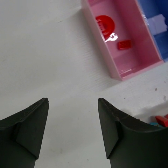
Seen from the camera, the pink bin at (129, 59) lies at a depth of 28.9 centimeters.
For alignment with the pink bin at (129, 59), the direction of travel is right.
